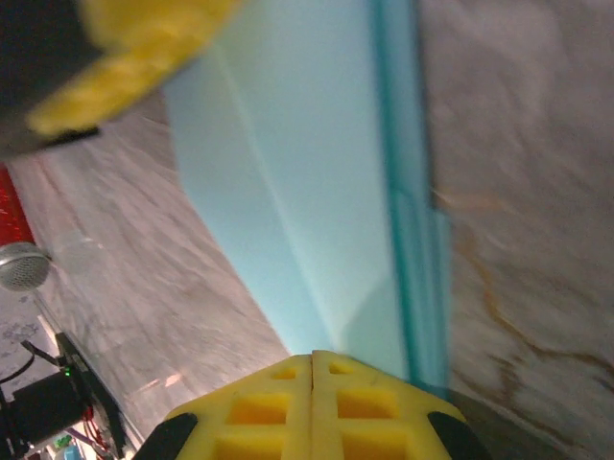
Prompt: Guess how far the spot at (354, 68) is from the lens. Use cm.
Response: 7.4 centimetres.

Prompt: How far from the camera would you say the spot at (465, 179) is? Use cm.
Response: 6.4 centimetres.

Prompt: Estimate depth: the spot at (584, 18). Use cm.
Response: 4.8 centimetres.

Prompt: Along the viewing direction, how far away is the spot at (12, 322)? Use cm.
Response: 63.0 centimetres.

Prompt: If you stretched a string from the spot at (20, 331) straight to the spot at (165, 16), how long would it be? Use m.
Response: 0.766 metres.

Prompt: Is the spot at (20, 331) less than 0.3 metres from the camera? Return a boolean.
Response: False

